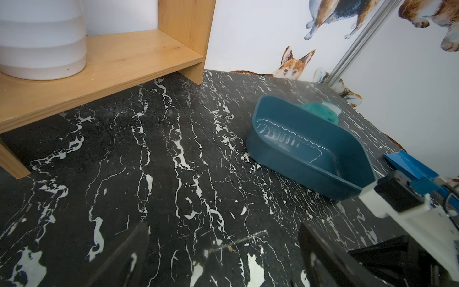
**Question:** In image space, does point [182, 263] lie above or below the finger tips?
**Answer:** In the frame, point [182, 263] is below the finger tips.

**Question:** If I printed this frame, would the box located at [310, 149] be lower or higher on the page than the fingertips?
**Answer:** The box located at [310, 149] is higher in the frame.

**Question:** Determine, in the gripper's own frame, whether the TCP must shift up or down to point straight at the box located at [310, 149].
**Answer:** The gripper should go down.

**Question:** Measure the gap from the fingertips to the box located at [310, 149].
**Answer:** I estimate 362 millimeters.

